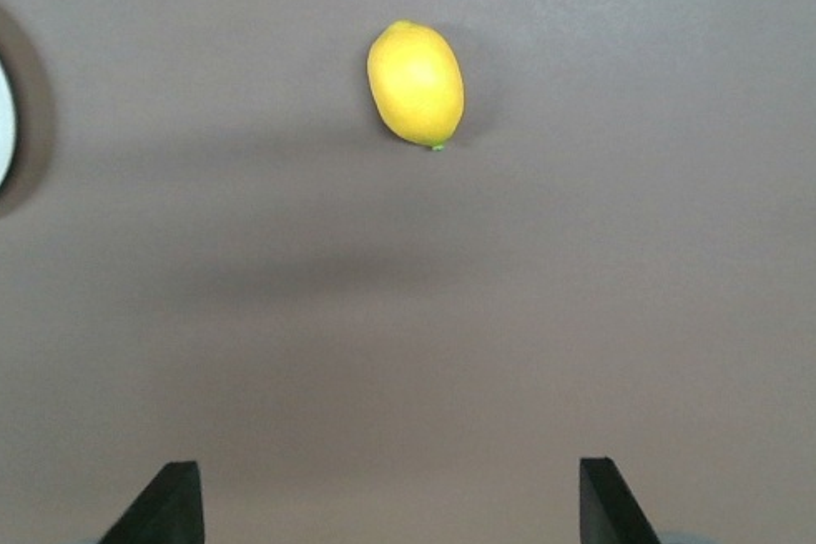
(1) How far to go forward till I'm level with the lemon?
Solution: 28 centimeters
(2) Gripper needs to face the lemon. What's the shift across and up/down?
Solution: 0 centimeters to the right, then 14 centimeters up
